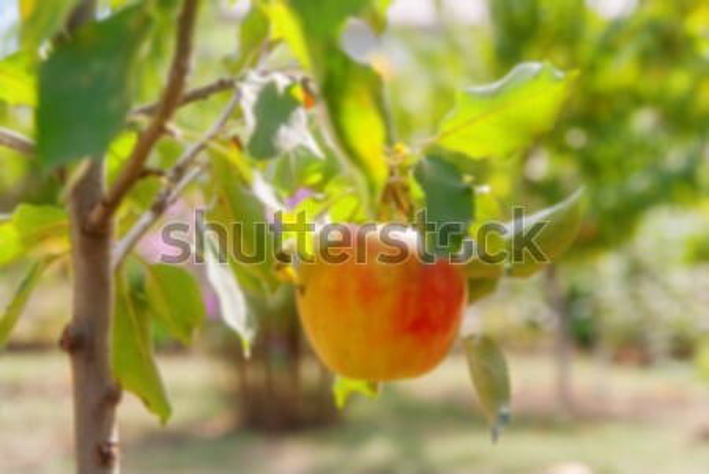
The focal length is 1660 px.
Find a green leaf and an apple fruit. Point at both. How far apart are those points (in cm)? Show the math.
Green leaf: at (89, 88), depth ≈ 58.1 cm
Apple fruit: at (378, 303), depth ≈ 83.1 cm
Offset across the image ≈ 13.5 cm
Depth offset = 83.1 - 58.1 = 25.0 cm
Distance = √(offset across the image² + depth offset²) = √(13.5² + 25.0²) = 28.4 cm
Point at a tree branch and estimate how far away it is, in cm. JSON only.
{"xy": [174, 185], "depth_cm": 75.4}
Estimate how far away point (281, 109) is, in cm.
70.2
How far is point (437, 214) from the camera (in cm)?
71.6
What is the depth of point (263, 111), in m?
0.699
